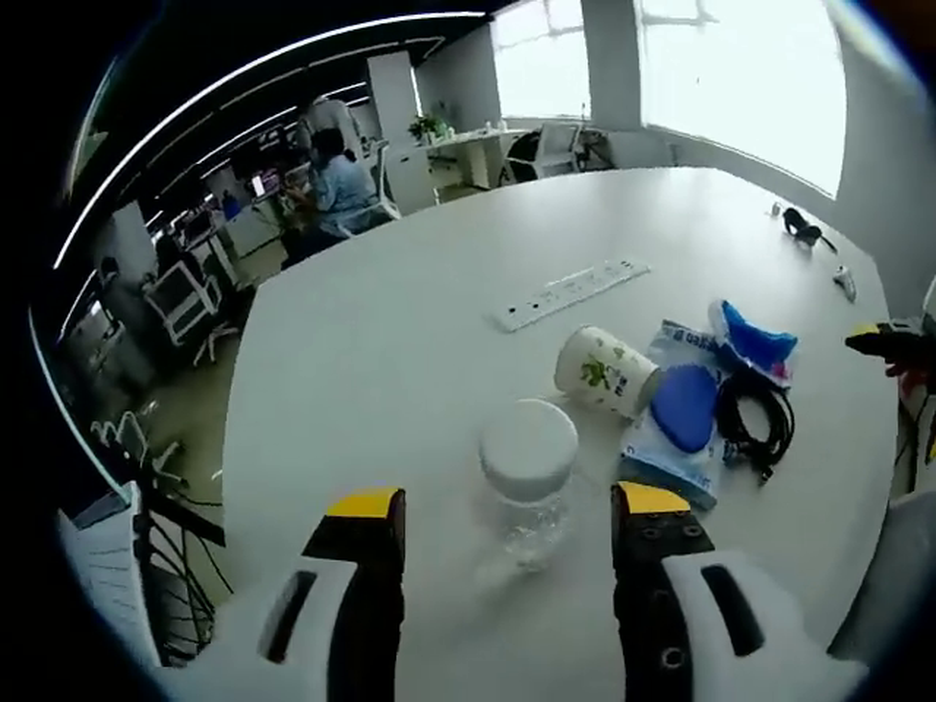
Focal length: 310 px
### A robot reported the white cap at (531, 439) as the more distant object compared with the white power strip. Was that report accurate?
No.

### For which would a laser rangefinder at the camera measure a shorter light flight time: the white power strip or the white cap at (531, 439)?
The white cap.

